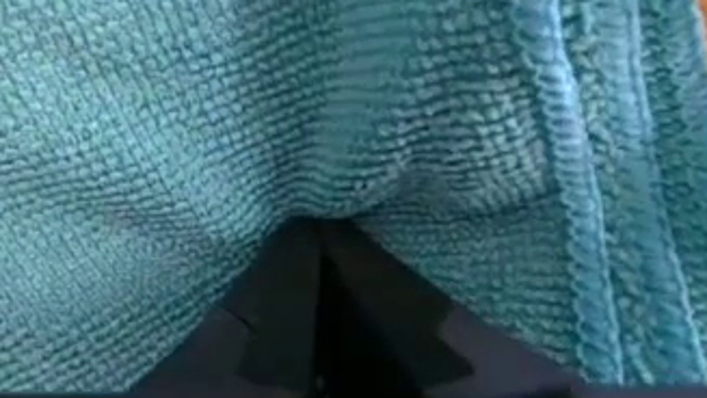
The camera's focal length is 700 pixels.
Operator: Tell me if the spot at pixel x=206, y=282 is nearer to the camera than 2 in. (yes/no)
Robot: No
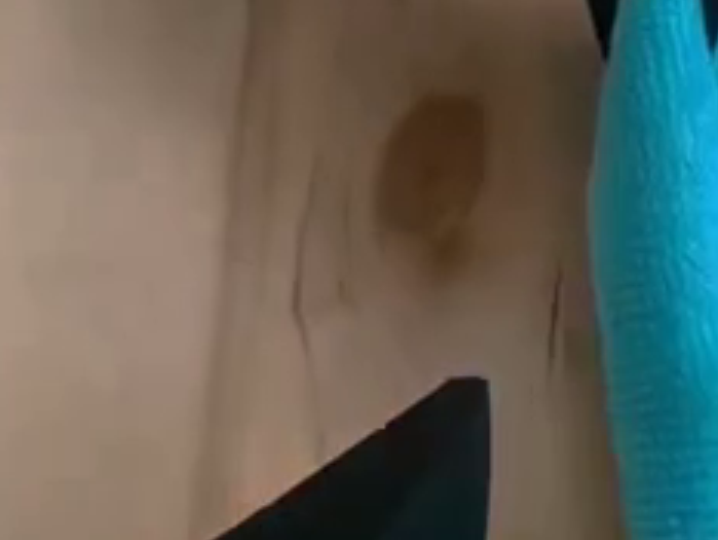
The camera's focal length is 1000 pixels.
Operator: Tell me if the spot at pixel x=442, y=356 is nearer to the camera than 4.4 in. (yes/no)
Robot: No
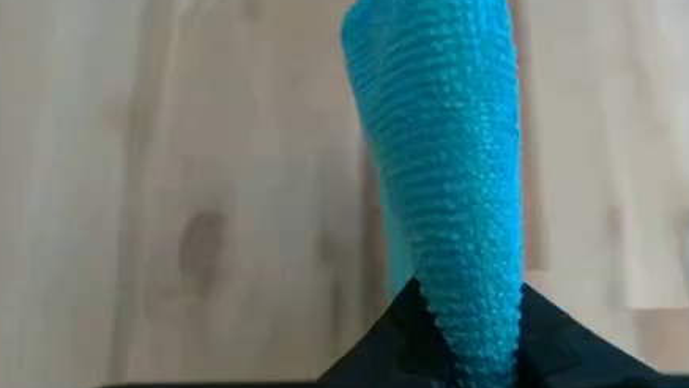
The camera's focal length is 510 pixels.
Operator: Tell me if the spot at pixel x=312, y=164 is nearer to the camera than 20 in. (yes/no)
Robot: Yes
